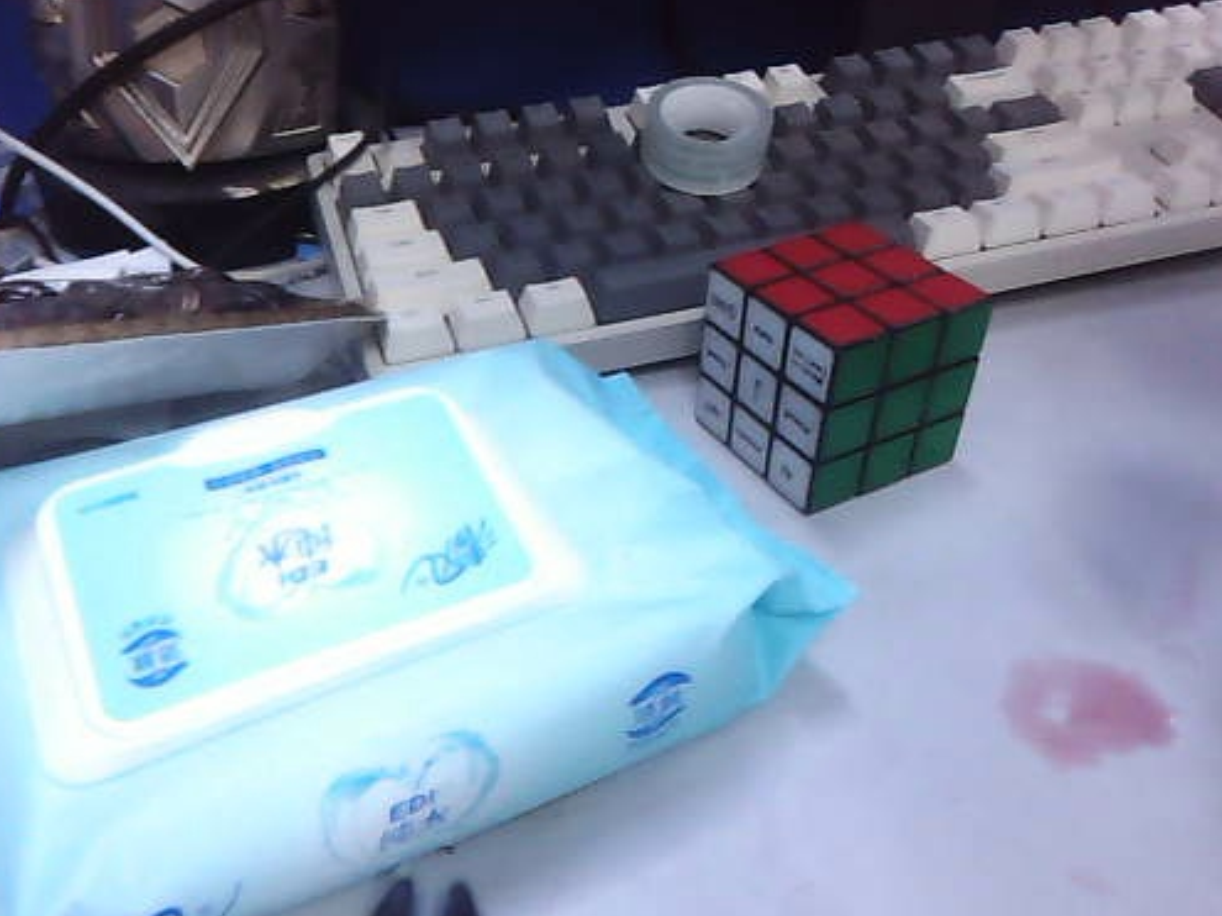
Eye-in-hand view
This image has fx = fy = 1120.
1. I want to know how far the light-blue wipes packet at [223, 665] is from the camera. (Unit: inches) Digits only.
8.3
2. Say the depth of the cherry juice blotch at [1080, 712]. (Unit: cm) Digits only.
26.3
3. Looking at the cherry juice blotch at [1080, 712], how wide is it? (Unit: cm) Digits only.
3.7
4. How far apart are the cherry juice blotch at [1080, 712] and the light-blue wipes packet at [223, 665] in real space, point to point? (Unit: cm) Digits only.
19.4
